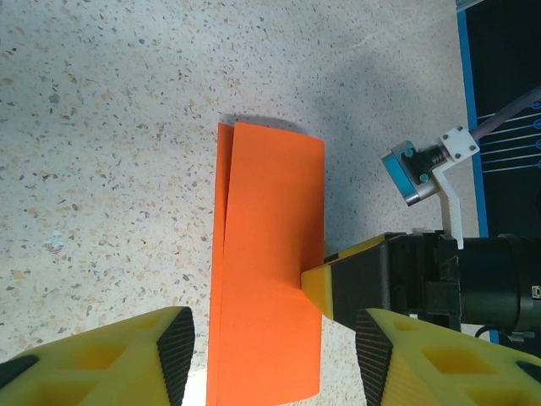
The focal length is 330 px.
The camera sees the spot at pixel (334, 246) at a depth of 30.1 cm.
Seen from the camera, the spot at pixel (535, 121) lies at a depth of 59.0 cm.
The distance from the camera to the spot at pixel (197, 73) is 21.8 cm.
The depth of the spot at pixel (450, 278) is 18.1 cm.
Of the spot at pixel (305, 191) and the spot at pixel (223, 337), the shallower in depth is the spot at pixel (223, 337).
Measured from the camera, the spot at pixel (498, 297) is 19.1 cm away.
